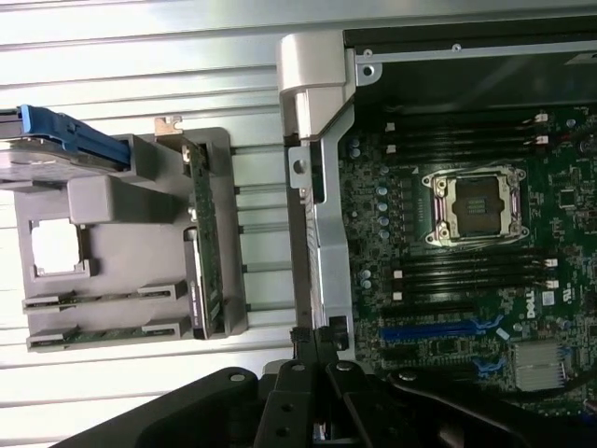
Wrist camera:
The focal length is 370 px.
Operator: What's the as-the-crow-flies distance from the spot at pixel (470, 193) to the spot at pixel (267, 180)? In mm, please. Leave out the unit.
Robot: 198
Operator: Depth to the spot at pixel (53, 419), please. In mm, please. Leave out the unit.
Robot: 371
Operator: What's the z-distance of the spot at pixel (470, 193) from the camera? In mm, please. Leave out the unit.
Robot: 351
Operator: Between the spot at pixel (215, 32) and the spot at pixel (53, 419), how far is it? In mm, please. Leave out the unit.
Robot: 427
